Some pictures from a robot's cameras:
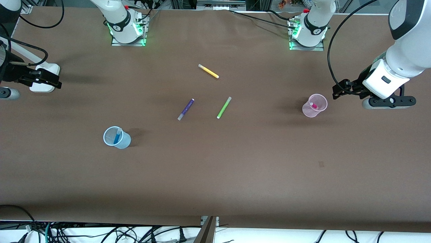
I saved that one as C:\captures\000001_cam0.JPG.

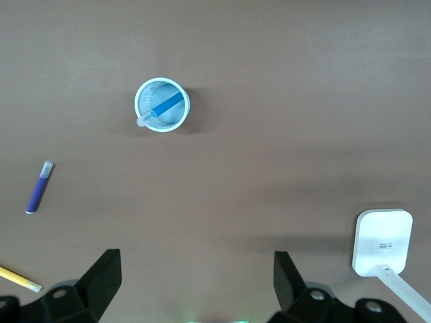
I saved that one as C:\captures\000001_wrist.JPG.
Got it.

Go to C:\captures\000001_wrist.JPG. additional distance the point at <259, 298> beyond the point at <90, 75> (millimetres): 127
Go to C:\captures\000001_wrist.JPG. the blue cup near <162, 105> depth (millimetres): 469
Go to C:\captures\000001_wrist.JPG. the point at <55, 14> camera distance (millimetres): 491
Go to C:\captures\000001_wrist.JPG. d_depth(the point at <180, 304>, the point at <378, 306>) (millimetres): 555
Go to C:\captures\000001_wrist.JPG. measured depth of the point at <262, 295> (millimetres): 643
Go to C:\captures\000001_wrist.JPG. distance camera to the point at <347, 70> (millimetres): 516
